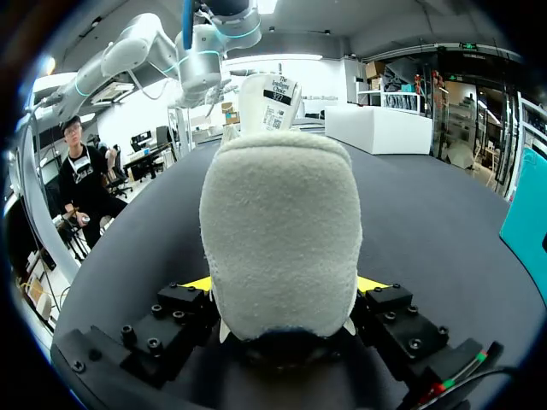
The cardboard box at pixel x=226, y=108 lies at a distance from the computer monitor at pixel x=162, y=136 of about 2500 millimeters.
